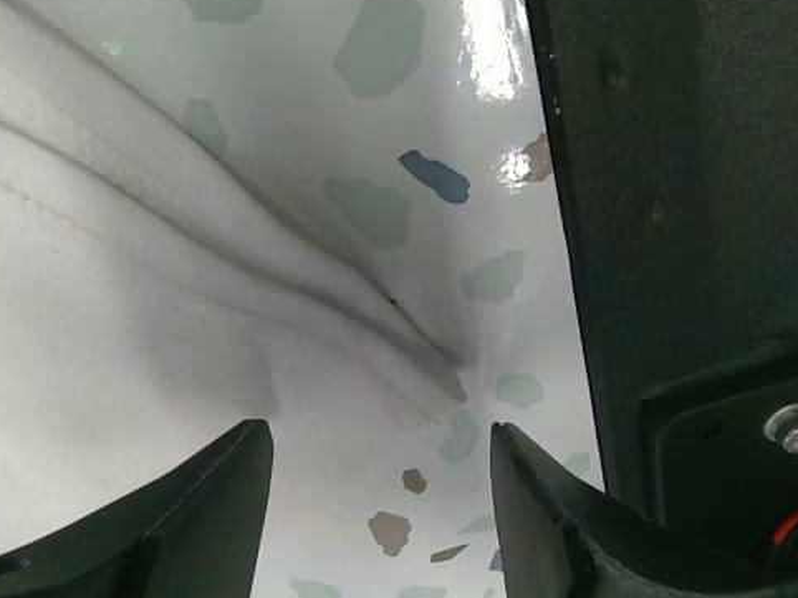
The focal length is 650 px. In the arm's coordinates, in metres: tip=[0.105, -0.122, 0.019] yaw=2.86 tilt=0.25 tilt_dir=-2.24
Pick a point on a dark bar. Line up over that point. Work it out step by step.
Dark bar: pixel (735, 171)
Going straight down, the gripper lands at: (375, 394)
Offset right in the image ≈ 0.075 m
Offset up in the image ≈ 0.056 m
Image right, in the arm's axes = (cos(yaw), sin(yaw)) = (cos(2.86), sin(2.86)) = (-0.961, 0.278)
Image up, in the arm's axes = (-sin(yaw), cos(yaw)) = (-0.278, -0.961)
Move = offset right × image right + offset up × image up = 0.075 × (-0.961, 0.278) + 0.056 × (-0.278, -0.961) = (-0.088, -0.033) m
Goal = tip + move = (0.105, -0.122) + (-0.088, -0.033) = (0.017, -0.155) m
Distance to move = √((-0.088)² + (-0.033)²) = 0.094 m
Lined up already (within 0.02 m)? 0.094 ≥ 0.02, so no
